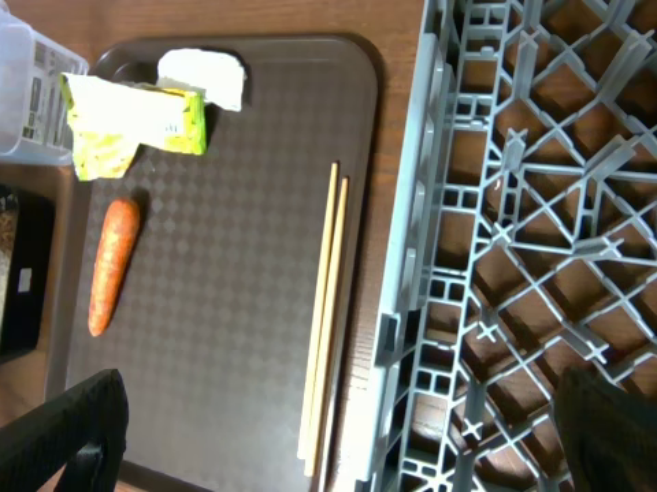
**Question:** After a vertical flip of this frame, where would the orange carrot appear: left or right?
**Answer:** Left.

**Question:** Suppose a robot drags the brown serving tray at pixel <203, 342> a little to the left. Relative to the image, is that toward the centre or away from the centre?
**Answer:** Away from the centre.

